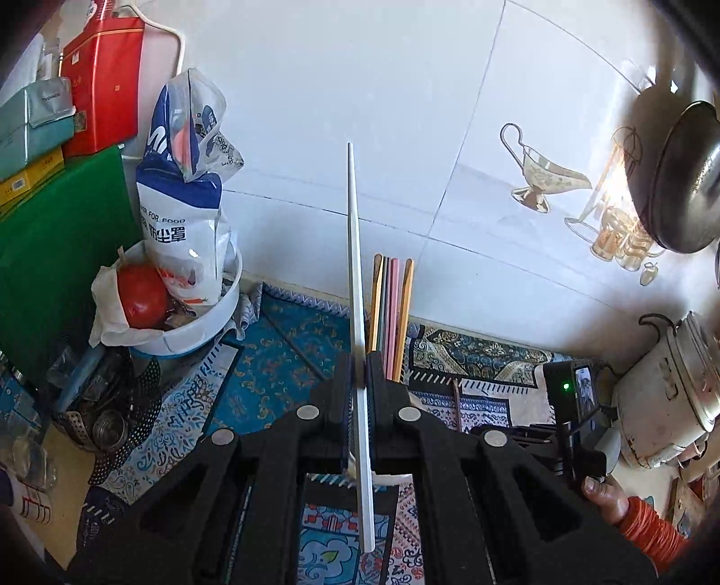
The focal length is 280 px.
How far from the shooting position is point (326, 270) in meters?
0.37

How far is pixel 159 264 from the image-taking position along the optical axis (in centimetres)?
23.0

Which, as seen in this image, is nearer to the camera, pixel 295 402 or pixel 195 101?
pixel 195 101

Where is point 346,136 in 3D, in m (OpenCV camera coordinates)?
(-0.015, -0.158, 0.254)

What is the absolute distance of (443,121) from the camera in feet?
0.74

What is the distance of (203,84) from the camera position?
0.18 meters

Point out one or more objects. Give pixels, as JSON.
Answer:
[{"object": "white chopstick", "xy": [356, 252]}]

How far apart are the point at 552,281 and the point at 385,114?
0.30 m

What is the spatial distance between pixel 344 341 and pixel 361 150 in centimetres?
25.8

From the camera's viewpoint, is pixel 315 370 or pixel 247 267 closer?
pixel 315 370

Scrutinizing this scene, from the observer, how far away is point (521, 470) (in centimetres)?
5.2

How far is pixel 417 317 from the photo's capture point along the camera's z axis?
399mm

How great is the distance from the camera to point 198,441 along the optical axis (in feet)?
0.81

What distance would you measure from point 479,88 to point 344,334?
362 mm

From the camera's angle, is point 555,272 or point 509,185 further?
point 555,272

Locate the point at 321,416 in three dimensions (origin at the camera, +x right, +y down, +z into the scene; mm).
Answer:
(-12, 39, 78)

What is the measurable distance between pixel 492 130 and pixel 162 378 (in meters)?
0.46

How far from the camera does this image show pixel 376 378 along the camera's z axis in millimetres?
97
